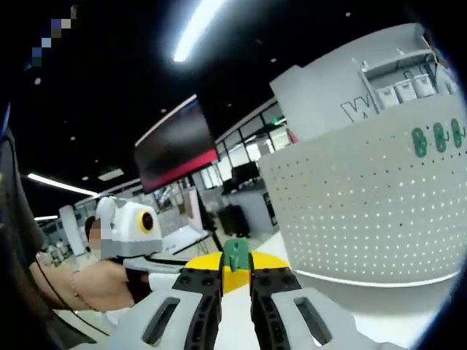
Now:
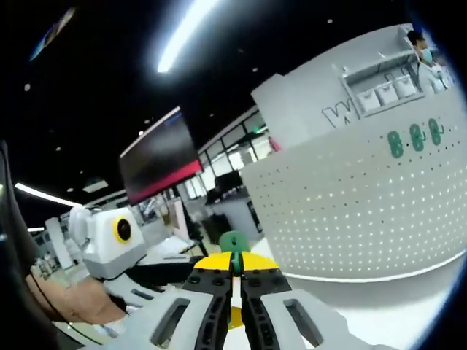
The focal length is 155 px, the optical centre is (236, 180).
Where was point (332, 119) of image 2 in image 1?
[351, 114]
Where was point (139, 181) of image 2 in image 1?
[154, 169]
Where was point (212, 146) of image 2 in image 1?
[230, 136]
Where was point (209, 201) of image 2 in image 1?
[225, 191]
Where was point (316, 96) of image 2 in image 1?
[335, 89]
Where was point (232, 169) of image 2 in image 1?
[249, 160]
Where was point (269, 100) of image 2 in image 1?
[288, 92]
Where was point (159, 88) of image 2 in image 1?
[175, 77]
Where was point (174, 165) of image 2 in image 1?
[190, 154]
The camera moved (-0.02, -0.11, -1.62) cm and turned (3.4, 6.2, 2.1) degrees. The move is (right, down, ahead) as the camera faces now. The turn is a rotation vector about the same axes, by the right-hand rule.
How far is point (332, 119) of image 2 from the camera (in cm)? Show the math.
Same point in image 1: (351, 114)
Lens distortion: too large to triangulate
Estimated depth ≈ 214.3 cm
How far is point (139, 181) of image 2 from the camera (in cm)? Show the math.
Same point in image 1: (154, 169)
Lens distortion: too large to triangulate
Estimated depth ≈ 75.9 cm
